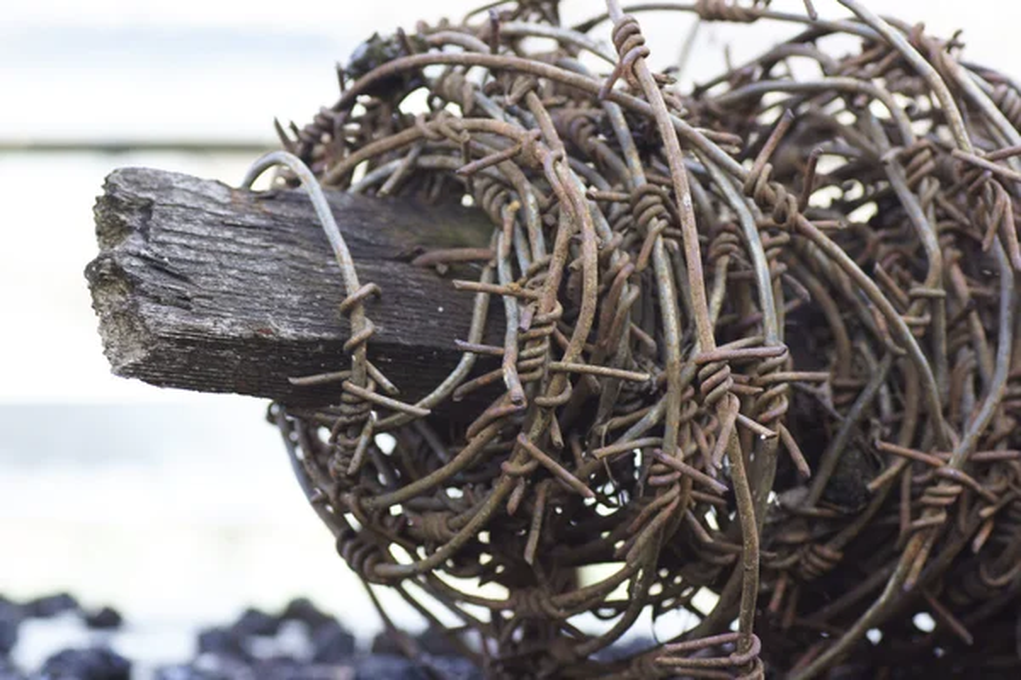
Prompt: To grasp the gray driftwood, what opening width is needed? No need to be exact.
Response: 3 inches

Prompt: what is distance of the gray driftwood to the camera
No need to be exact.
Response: 28 inches

